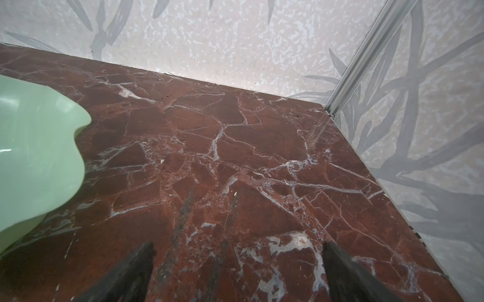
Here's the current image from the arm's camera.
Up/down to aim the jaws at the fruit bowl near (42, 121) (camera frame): Up.
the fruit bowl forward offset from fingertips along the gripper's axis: 0.10m.
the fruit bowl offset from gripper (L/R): Left 0.19m.
